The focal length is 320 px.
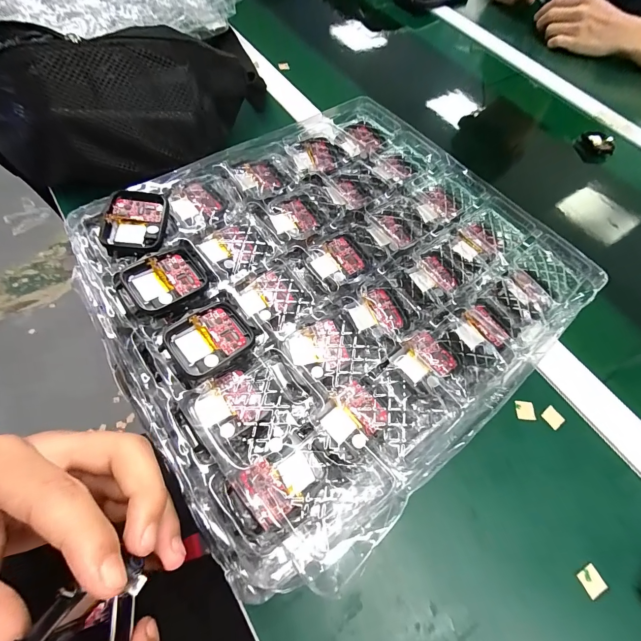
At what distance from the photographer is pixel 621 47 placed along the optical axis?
1.956 feet

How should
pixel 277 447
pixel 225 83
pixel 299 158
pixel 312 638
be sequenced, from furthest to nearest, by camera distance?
1. pixel 225 83
2. pixel 299 158
3. pixel 312 638
4. pixel 277 447

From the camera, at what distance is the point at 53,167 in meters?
0.33

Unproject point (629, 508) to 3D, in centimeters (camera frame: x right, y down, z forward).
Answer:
(24.0, 14.6, 25.2)

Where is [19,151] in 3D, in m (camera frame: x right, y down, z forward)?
(-0.303, -0.170, 0.326)

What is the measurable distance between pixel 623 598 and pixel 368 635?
0.593ft

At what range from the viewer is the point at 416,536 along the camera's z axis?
0.23 m

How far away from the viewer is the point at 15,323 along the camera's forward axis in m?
0.97

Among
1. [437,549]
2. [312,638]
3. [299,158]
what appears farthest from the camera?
[299,158]

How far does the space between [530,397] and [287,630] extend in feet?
0.84

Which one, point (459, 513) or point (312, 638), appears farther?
point (459, 513)

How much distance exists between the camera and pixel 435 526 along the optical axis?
0.777ft

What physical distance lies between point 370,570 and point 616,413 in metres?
0.25

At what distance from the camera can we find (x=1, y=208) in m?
1.18

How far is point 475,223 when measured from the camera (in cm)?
26.7

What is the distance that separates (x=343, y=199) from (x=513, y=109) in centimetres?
95.3

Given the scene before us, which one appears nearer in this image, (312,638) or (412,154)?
(312,638)

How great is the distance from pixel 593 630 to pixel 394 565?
13.5 centimetres

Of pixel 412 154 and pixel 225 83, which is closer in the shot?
pixel 412 154

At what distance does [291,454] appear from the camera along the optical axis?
0.17m

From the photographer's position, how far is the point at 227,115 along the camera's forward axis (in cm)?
37.4

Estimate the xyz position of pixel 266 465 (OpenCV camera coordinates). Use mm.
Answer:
(-28, 75, 167)
